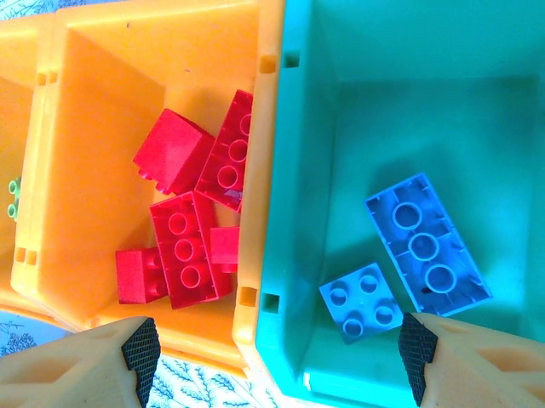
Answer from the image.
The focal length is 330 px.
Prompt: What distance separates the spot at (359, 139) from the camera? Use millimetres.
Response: Close to 187 millimetres.

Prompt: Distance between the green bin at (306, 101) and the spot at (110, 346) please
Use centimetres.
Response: It's about 9.9 centimetres.

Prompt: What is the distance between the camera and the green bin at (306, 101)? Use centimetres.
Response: 12.4 centimetres, roughly.

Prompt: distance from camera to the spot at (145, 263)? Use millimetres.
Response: It's about 193 millimetres away.

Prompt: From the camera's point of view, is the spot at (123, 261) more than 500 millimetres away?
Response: No

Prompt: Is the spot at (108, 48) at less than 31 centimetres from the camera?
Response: Yes

